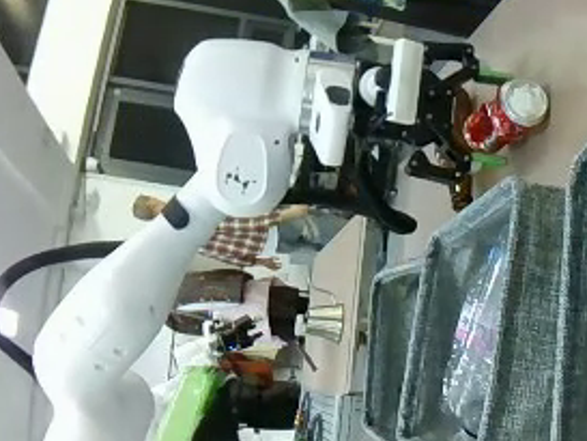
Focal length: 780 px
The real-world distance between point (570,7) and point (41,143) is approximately 4.66 m.
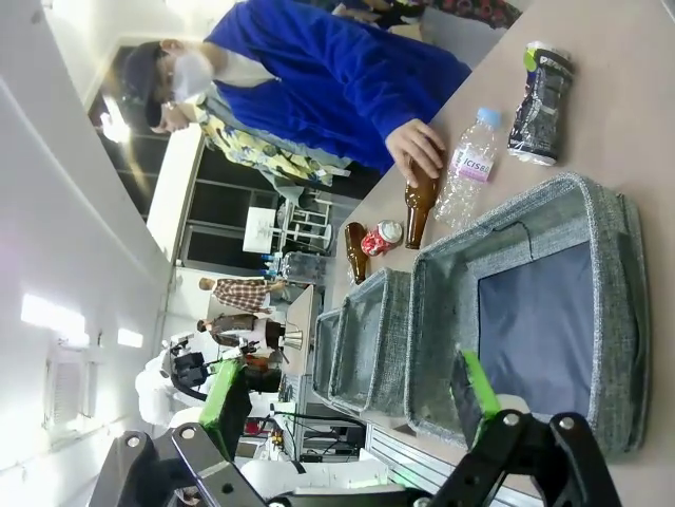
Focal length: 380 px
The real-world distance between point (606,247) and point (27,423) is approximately 2.90 m.
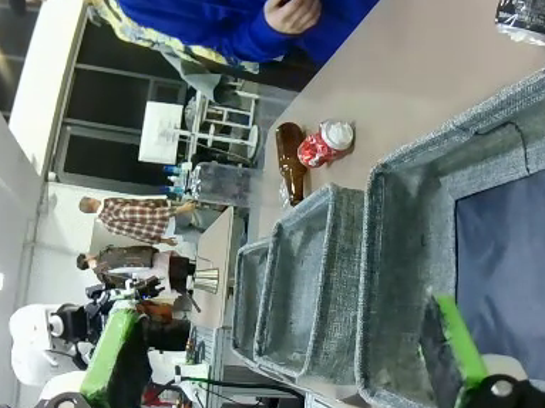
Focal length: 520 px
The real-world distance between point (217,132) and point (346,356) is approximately 4.73 m.
